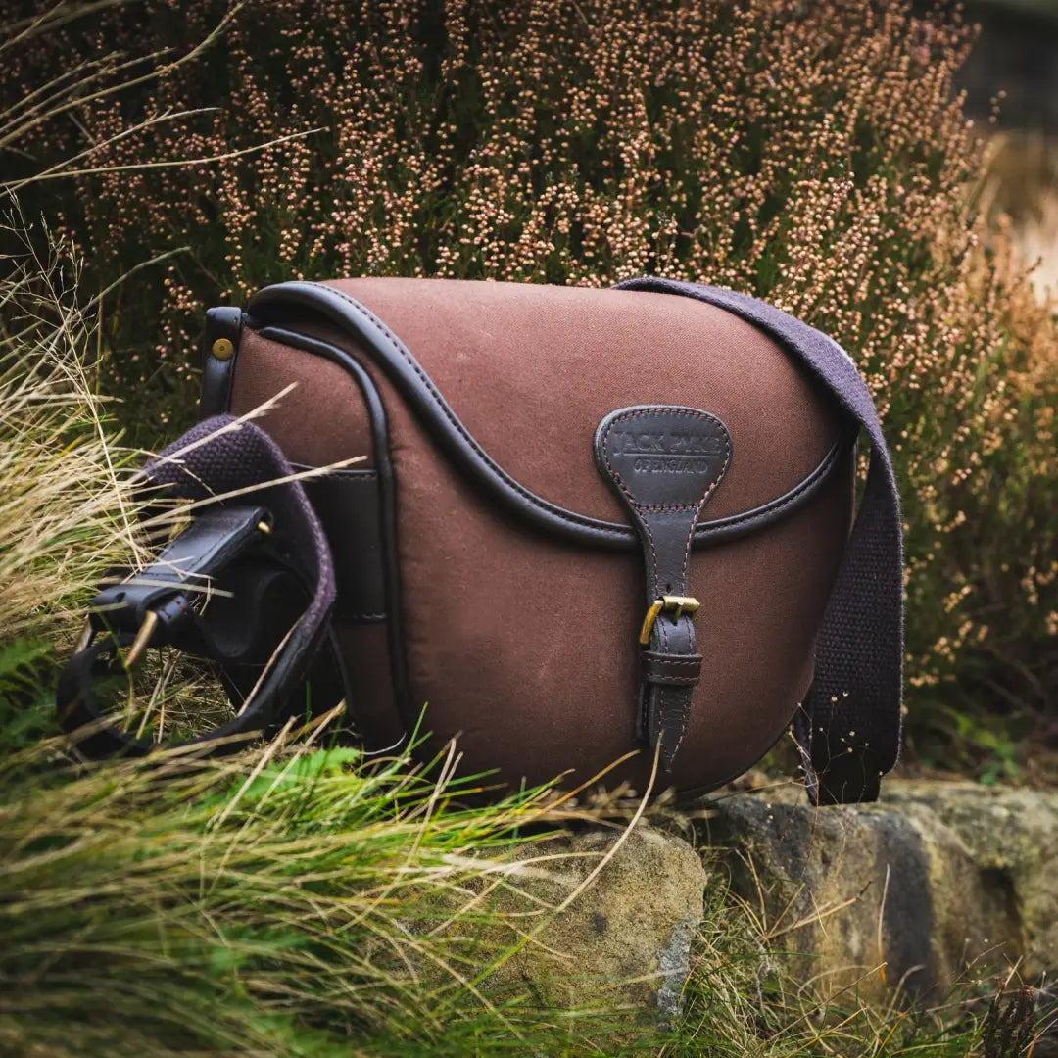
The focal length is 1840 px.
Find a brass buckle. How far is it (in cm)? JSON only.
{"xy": [135, 643], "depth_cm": 64.0}
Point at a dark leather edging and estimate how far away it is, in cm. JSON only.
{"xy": [472, 450], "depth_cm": 70.1}
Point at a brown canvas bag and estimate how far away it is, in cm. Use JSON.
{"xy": [536, 532], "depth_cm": 72.2}
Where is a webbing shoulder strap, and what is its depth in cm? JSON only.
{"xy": [859, 586], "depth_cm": 81.2}
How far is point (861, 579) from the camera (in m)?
0.811
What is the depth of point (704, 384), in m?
0.768
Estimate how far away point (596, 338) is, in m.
0.750
